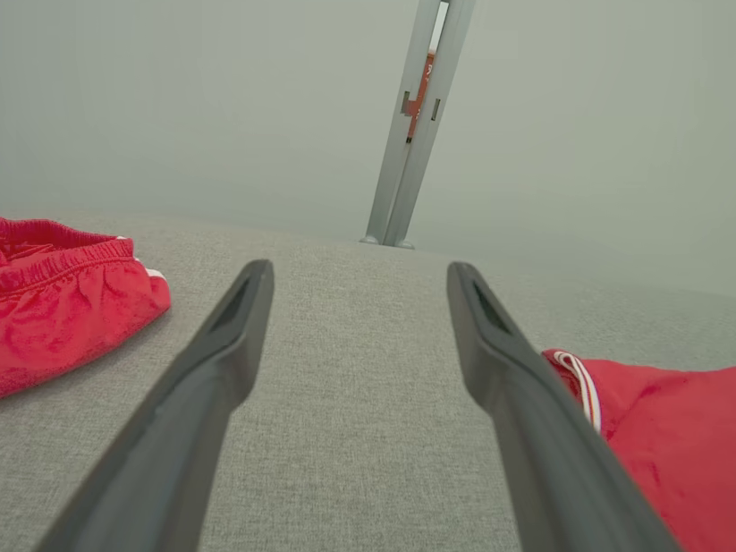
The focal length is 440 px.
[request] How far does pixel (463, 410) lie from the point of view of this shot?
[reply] approximately 28.5 cm
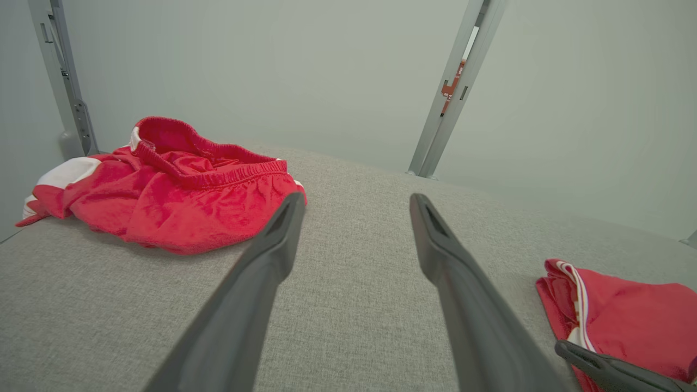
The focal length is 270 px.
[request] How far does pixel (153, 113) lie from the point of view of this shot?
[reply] approximately 73.8 cm
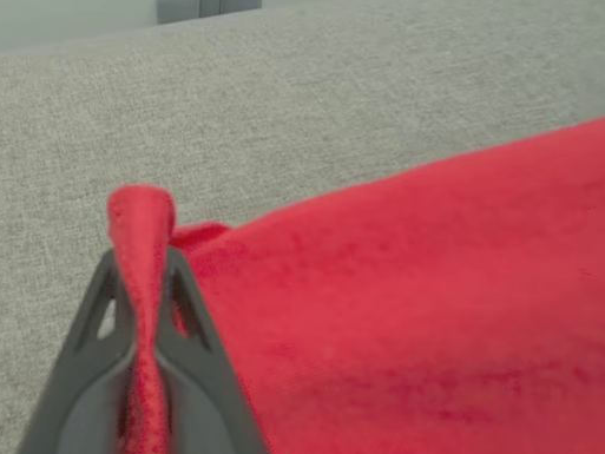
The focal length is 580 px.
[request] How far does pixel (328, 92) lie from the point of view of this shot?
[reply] approximately 23.6 cm
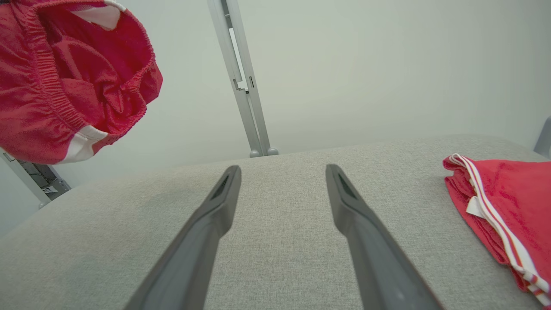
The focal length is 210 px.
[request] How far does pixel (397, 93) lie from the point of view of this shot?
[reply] approximately 63.8 cm
